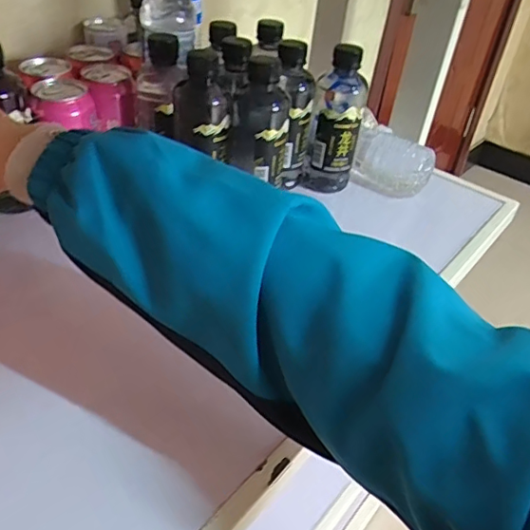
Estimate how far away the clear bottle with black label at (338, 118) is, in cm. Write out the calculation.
Edge pixels: (349, 43), (325, 193)
Actual size ≈ 17.0 cm
Apparent size = √((349 − 325)² + (193 − 43)²) = 152 px
Focal length ≈ 530 px
Depth = focal length × actual size / apparent size = 530 × 17.0 / 152 = 59.3 cm
